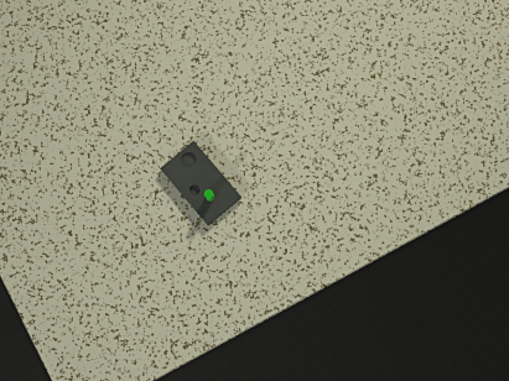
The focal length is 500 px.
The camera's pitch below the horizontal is 81°.
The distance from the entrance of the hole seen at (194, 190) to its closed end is 0.5 cm.
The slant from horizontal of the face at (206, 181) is 1°.
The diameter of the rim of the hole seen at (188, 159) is 1.9 cm.
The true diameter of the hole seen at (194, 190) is 1.3 cm.
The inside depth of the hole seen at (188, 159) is 0.3 cm.
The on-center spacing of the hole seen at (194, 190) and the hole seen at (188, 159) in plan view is 3.9 cm.
